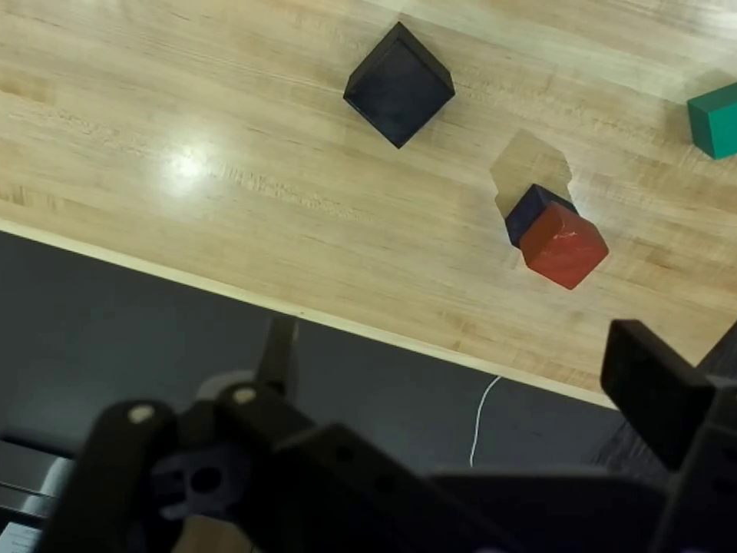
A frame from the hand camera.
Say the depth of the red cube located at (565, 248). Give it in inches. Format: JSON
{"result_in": 19.1}

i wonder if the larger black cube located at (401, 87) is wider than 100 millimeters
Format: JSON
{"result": false}

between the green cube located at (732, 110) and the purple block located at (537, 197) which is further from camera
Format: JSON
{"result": "purple block"}

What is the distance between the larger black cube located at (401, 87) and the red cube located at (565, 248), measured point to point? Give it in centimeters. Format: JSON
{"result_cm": 19.6}

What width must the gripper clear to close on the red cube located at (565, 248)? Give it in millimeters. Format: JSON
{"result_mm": 64}

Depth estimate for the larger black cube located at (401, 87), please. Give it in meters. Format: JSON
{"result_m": 0.458}

